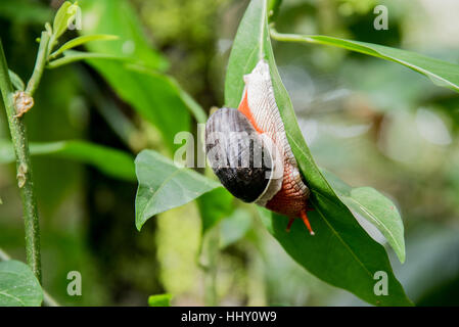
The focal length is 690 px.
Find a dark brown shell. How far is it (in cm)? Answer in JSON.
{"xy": [237, 154], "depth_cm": 28.5}
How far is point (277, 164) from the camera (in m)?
0.288
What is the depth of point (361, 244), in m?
0.280
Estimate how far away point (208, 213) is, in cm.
33.6
